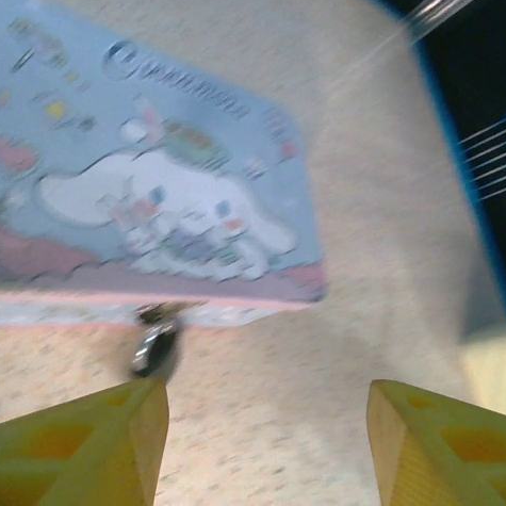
What left-right and up-down translation of the end effector aligns it with the pale blue cartoon tin at <127, 181>, leaving depth alone (inches)? Just the number. Use signs: + is right and down.
Answer: -2.3, -0.8
What's the forward offset of the pale blue cartoon tin at <127, 181> from the fingertips along the tool axis (inches)? Just the number.
Answer: 3.9
